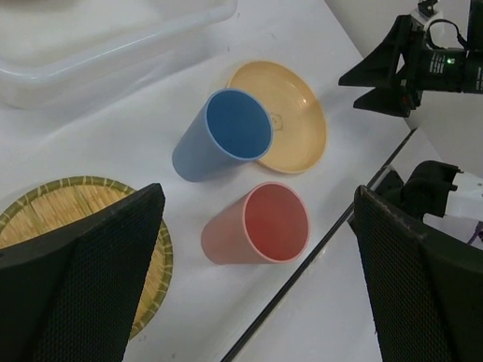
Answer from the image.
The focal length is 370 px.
Q: A puck slides from the woven plate near (x=62, y=201) horizontally toward the right border of the image. Will it go over the image's central vertical line?
(a) yes
(b) no
A: a
Q: To keep clear of the blue cup near (x=228, y=135), should the operator jog the gripper to the right or left, as seen in the camera image?
(a) left
(b) right
A: b
Q: Would it be wrong to say the part of the woven plate near (x=62, y=201) is in the right half of the picture?
(a) yes
(b) no
A: a
